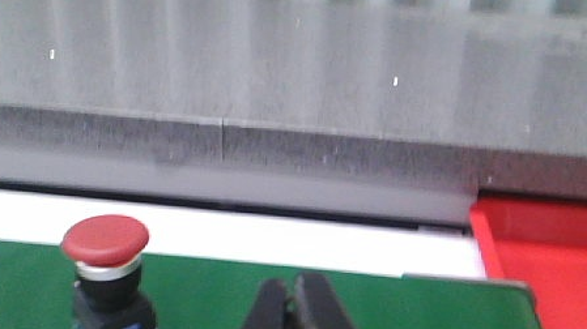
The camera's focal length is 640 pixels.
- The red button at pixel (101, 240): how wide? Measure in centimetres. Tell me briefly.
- The breadth of the red button at pixel (101, 240) is about 3.5 cm.
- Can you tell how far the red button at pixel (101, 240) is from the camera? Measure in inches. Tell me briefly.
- In camera coordinates, the red button at pixel (101, 240) has a depth of 10.9 in.
